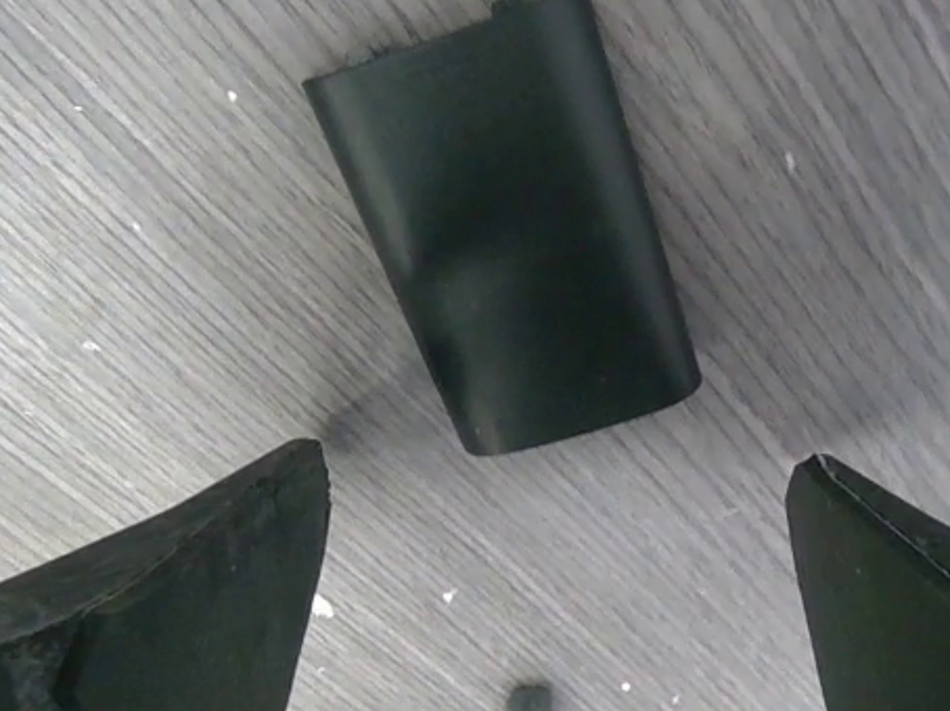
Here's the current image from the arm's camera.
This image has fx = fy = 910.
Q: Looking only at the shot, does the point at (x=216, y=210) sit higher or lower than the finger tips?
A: higher
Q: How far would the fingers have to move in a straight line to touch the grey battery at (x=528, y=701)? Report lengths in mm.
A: 66
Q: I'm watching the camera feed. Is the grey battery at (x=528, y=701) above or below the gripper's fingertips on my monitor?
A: below
